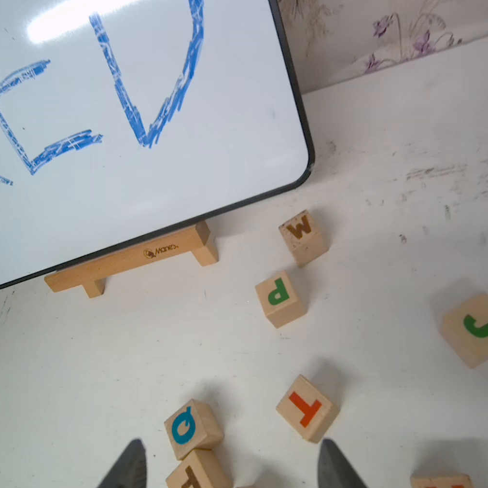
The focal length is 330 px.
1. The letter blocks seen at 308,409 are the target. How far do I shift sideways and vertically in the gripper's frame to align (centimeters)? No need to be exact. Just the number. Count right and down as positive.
[5, 8]
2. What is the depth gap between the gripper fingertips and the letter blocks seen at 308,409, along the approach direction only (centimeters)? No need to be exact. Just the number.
9
